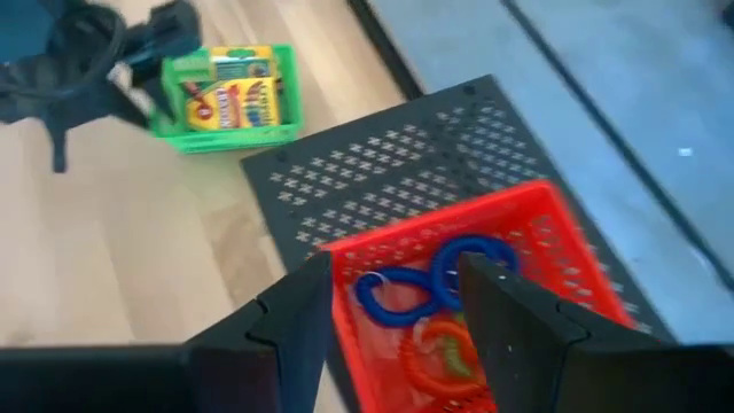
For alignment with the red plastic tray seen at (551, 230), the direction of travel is right.
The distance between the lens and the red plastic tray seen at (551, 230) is 235 mm.
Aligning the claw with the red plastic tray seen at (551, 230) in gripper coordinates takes 107 mm to the right and 42 mm down.
